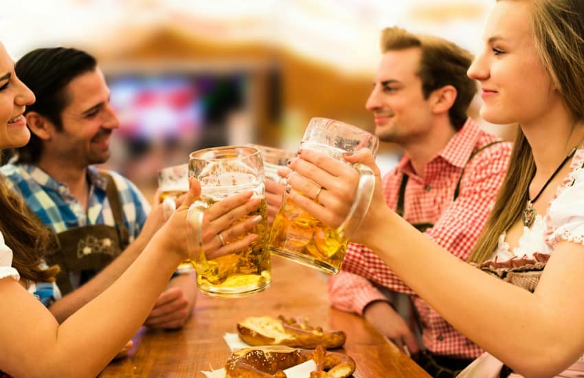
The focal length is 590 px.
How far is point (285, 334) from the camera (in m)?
1.316
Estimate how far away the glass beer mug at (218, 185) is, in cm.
100.9
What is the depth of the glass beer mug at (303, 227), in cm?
104.2
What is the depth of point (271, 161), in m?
1.437
